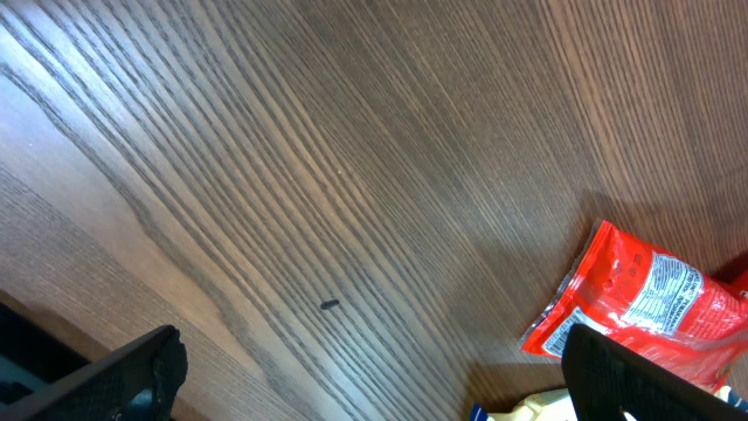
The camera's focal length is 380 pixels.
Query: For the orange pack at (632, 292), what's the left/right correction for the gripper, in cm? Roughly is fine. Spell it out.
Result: right sixteen centimetres
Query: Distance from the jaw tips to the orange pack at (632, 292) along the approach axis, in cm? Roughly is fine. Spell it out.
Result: twelve centimetres
